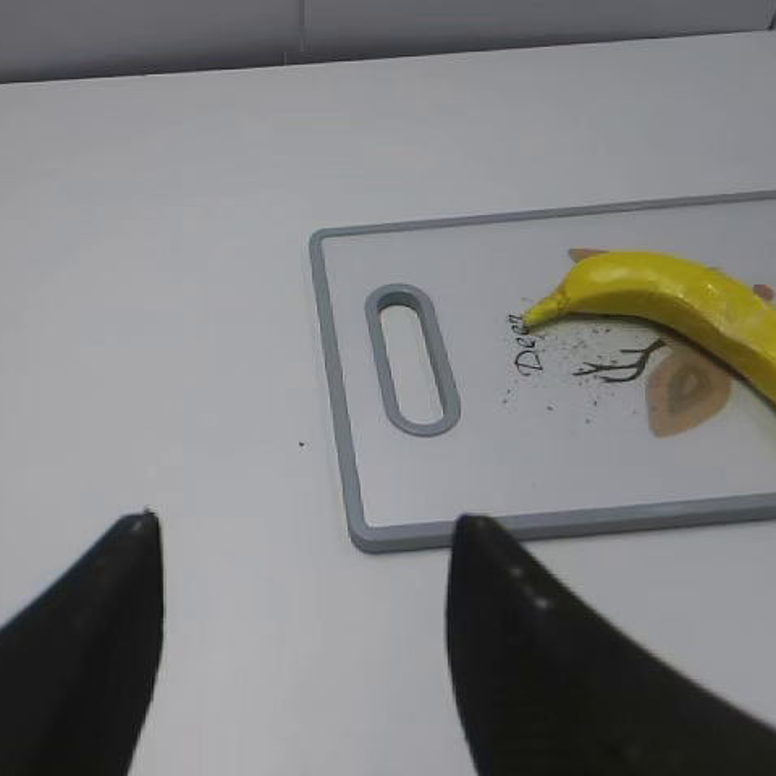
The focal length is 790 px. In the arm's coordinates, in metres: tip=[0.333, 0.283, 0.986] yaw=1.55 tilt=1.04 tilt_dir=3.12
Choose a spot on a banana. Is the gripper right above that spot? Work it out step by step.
Banana: at (681, 299)
Going straight down, the gripper lands: below the image
Gap right in the image ≈ 0.205 m
Gap up in the image ≈ 0.249 m
Image right, in the arm's axes = (cos(yaw), sin(yaw)) = (cos(1.55), sin(1.55)) = (0.021, 1.000)
Image up, in the arm's axes = (-sin(yaw), cos(yaw)) = (-1.000, 0.021)
Move = gap right × image right + gap up × image up = 0.205 × (0.021, 1.000) + 0.249 × (-1.000, 0.021) = (-0.245, 0.210) m
New position = tip + move = (0.333, 0.283) + (-0.245, 0.210) = (0.088, 0.493) m
Distance to move = √((-0.245)² + 0.210²) = 0.323 m
Lined up (within 0.02 m)? 0.323 ≥ 0.02, so no
